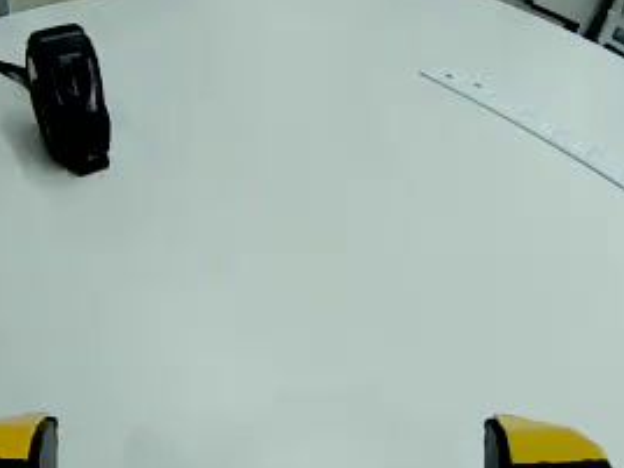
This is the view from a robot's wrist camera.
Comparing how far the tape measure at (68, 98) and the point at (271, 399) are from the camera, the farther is the tape measure at (68, 98).
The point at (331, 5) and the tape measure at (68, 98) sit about 0.529 m from each other.
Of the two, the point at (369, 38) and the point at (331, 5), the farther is the point at (331, 5).
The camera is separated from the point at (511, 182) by 0.387 m.
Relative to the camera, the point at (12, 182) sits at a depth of 0.291 m.
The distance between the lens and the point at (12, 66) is 0.406 m.
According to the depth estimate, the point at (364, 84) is 0.481 m from the camera.
